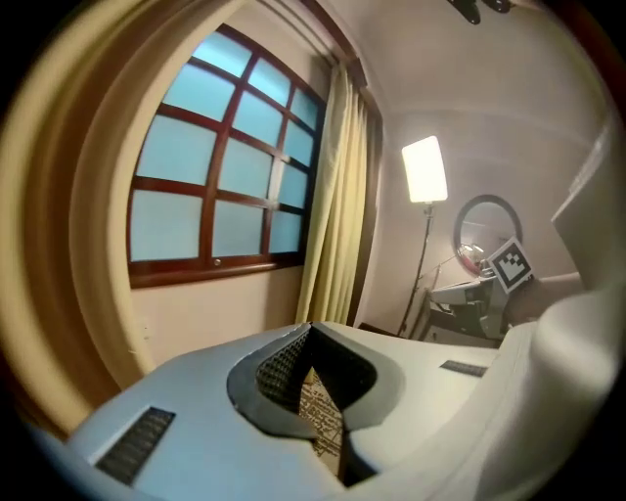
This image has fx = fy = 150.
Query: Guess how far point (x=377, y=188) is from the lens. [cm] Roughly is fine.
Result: It's 107cm away.
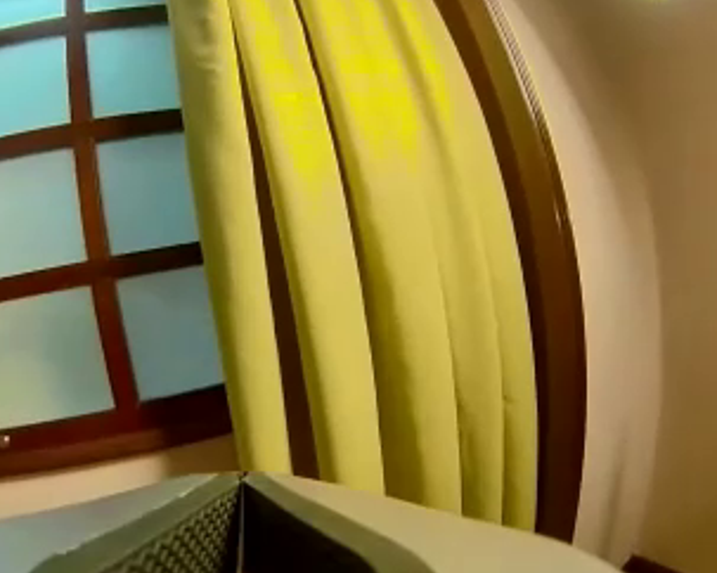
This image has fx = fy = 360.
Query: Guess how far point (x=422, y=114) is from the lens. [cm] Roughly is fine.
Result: It's 62cm away.
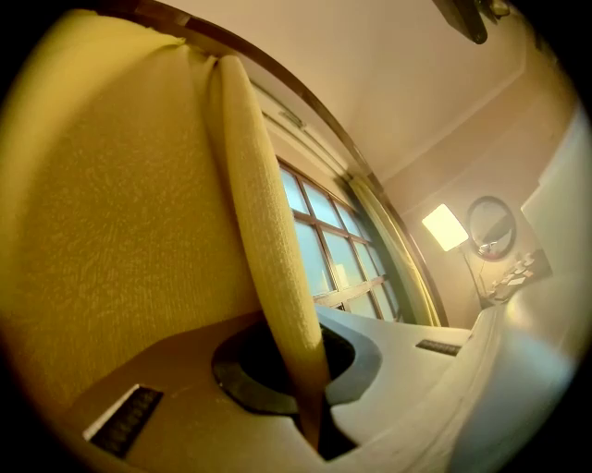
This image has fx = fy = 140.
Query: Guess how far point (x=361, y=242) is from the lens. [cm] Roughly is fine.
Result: It's 82cm away.
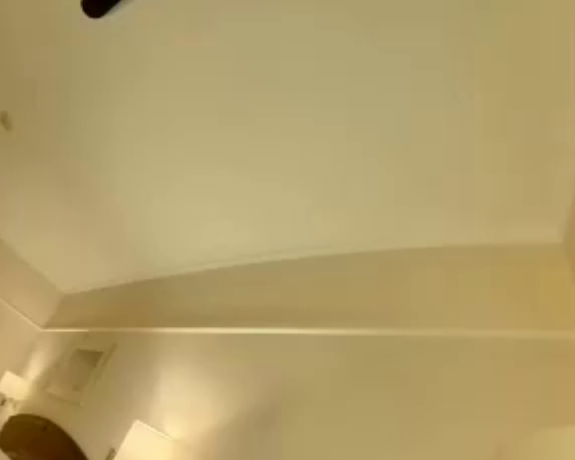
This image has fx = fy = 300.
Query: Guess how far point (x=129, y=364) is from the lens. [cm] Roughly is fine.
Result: It's 191cm away.
